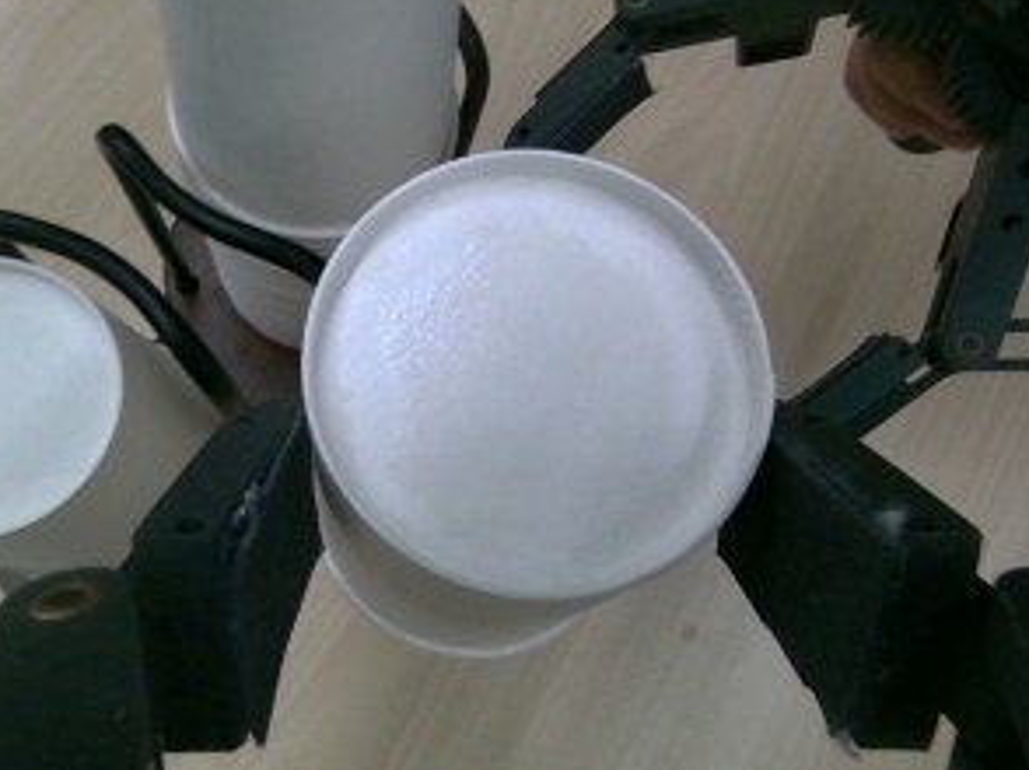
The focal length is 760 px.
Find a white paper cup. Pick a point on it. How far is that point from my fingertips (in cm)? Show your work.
Where the fingertips would meet: at (513, 453), depth ≈ 11.4 cm
White paper cup: at (537, 376), depth ≈ 8.5 cm
Ahead = object depth - fingertip depth = 8.5 - 11.4 = -2.9 cm
Right of the fingertips ≈ 0.0 cm
Down from the fingertips ≈ -1.0 cm
Total distance = sqrt(ahead^2 + right^2 + down^2) = sqrt((-2.9)^2 + 0.0^2 + (-1.0)^2) = 3.1 cm
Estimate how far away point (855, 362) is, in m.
0.15
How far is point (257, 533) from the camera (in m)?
0.08
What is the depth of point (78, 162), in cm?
30.2
